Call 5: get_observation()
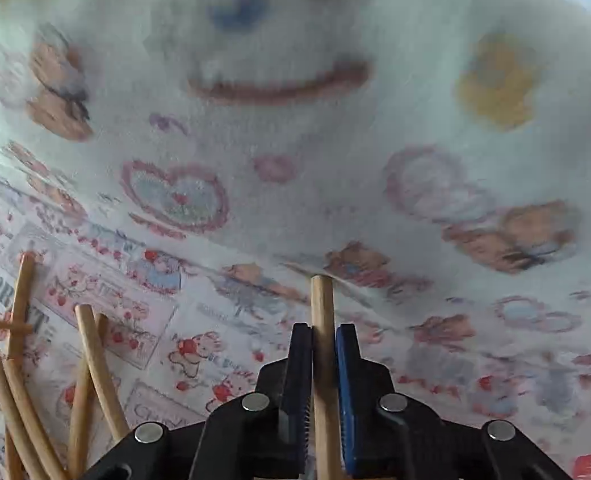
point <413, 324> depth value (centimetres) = 13.4
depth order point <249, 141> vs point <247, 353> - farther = point <247, 353>
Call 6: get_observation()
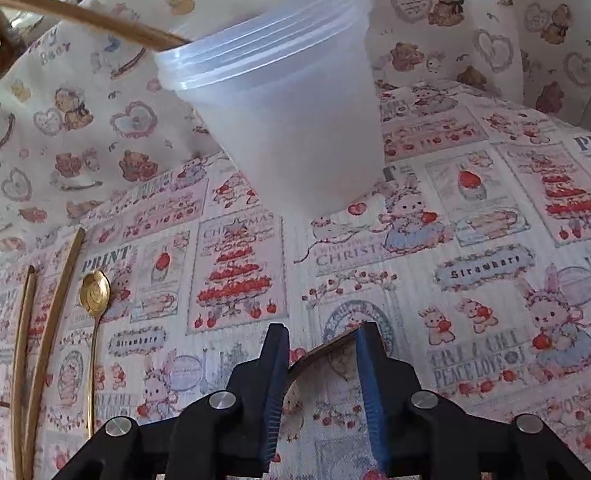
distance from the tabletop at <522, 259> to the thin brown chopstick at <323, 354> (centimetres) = 9.3
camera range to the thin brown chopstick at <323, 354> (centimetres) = 13.3
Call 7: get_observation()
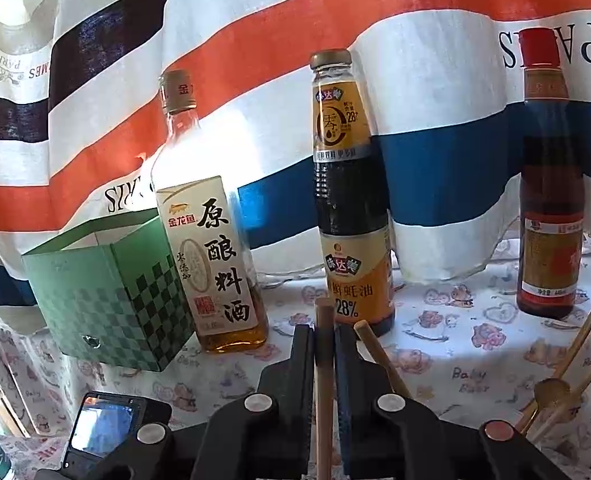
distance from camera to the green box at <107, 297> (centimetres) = 28.3
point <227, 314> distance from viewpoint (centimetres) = 30.7
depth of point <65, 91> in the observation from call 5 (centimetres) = 7.4
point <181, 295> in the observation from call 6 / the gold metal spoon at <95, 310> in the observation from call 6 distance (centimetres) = 7.3
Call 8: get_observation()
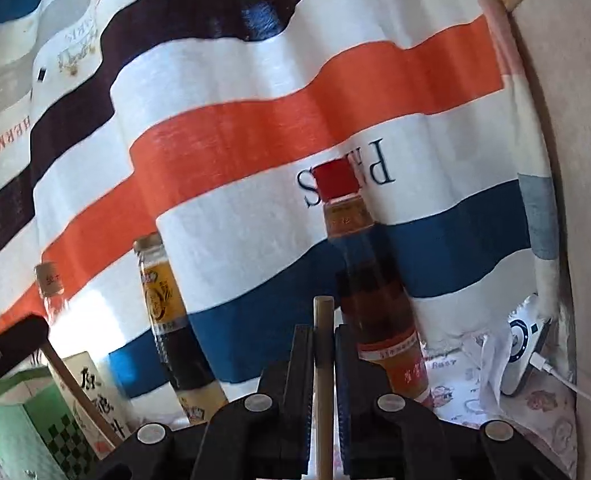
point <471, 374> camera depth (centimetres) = 32.7
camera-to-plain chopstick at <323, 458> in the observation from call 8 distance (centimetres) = 11.9
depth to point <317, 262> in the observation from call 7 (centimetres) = 34.9
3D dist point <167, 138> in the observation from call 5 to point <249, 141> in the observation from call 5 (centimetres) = 2.3
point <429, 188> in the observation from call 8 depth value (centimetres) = 24.4
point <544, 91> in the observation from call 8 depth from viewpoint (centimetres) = 18.5
